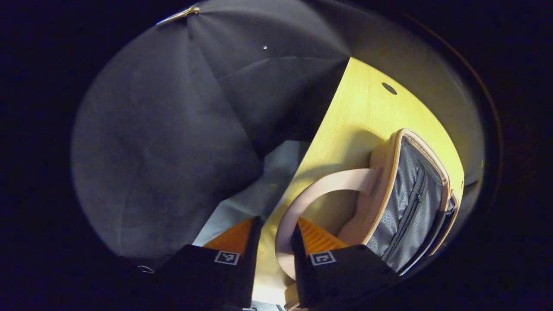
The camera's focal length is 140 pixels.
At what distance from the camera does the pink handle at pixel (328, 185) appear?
That's 12.3 cm.
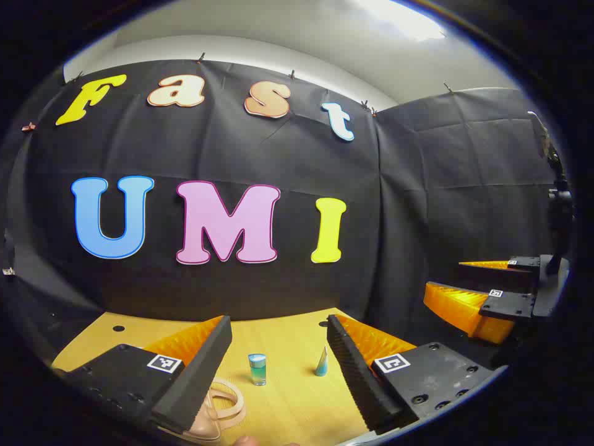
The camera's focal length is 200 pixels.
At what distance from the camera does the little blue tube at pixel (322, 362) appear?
That's 39.0 cm.
